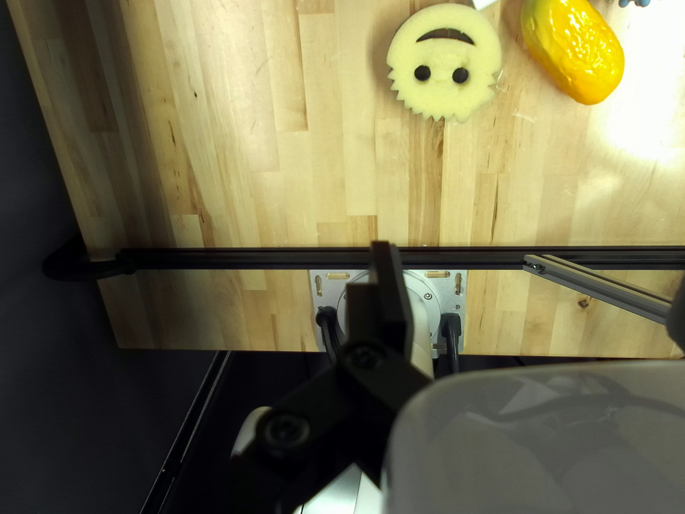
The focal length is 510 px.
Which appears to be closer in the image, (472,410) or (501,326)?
(472,410)

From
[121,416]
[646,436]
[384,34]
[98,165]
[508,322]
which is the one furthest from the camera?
[121,416]

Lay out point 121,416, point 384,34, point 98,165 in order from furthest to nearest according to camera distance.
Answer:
point 121,416 → point 98,165 → point 384,34

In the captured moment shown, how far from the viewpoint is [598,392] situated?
0.247 feet

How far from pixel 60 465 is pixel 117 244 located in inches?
11.26

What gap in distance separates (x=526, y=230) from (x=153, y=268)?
0.443 m

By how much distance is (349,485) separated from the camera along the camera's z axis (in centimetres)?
35.1

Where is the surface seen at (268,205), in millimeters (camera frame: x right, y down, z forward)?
(-86, -60, 584)

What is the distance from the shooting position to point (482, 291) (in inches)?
23.87

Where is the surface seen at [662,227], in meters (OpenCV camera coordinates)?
(0.344, -0.032, 0.552)

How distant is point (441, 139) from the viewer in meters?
0.530

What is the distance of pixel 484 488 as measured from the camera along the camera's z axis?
6.4 cm

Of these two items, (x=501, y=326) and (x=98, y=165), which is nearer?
(x=98, y=165)

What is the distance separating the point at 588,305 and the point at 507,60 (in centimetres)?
30.1

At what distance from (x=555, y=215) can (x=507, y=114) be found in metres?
0.126

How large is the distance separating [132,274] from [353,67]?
1.239ft

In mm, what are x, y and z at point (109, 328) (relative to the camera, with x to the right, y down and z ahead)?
(-335, 103, 718)

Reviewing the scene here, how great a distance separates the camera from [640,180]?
53.1cm

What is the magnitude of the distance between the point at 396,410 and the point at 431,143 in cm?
47.4

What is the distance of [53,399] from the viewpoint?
610 millimetres

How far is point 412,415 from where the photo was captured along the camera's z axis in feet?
0.246

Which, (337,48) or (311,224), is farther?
(311,224)

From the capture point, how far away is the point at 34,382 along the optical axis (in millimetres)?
583
